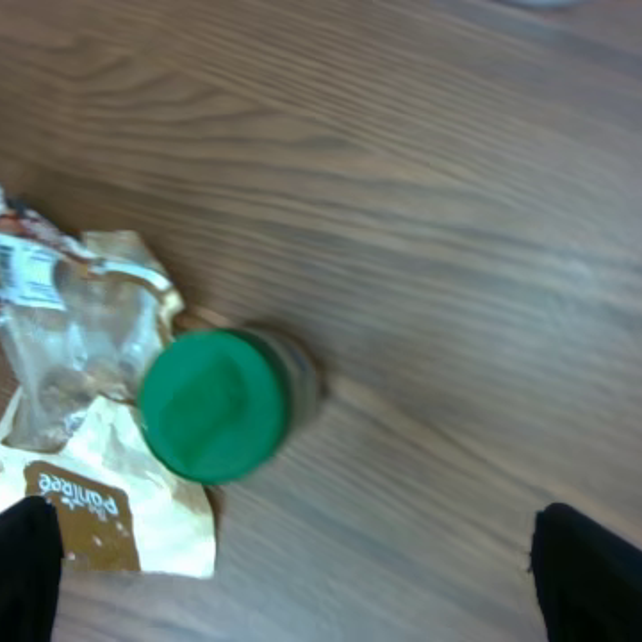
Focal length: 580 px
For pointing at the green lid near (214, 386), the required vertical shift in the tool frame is down.
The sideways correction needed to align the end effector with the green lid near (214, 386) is 41 mm left.
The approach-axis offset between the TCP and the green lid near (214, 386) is 137 mm.
